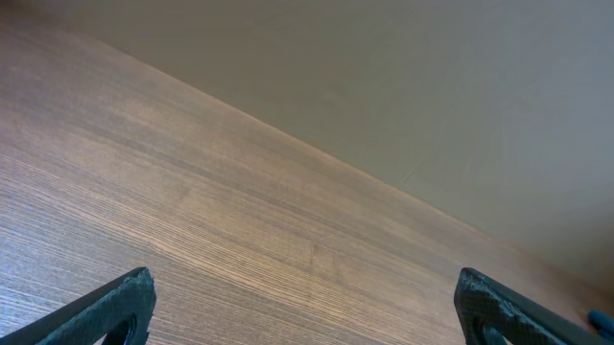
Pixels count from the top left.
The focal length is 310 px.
From the lens, point (77,61) is about 0.462 meters away.
The distance between the lens and point (554,21) is 0.480 meters.
Looking at point (106,152) and point (544,126), the one further back is point (544,126).
The camera sees point (515,122) at a depth of 0.566 meters.
The depth of point (530,177) is 0.622 meters.
The distance separating point (507,159) and point (106,152) is roughly 0.669 meters.
